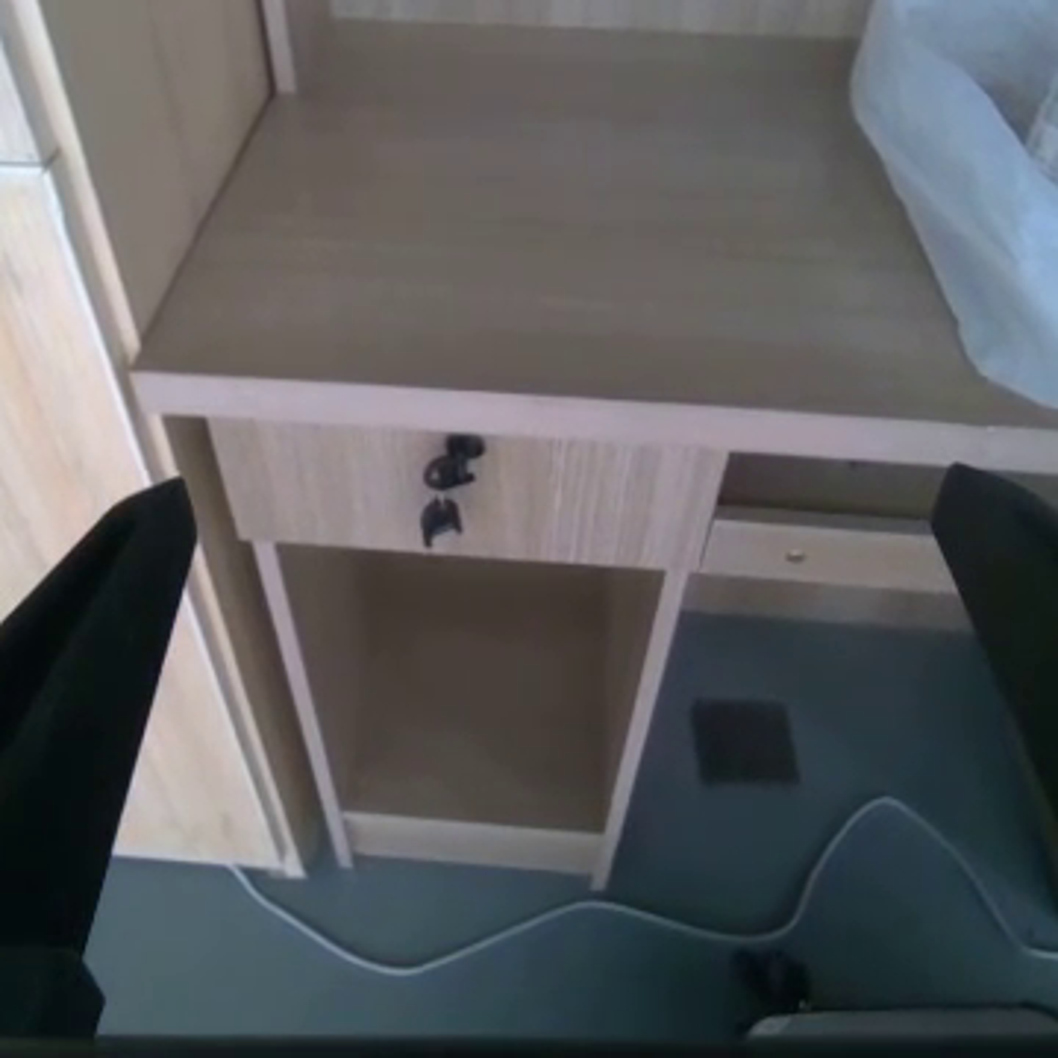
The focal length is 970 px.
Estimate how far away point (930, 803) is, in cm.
109.9
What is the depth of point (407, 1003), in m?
0.97
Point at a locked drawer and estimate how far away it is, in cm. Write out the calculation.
Pixel: (342, 486)
Endpoints: (224, 480), (710, 511)
Apparent size = √((710 − 224)² + (511 − 480)²) = 487 px
Actual size ≈ 28.9 cm
Depth = focal length × actual size / apparent size = 970 × 28.9 / 487 = 57.6 cm
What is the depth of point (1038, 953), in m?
1.01
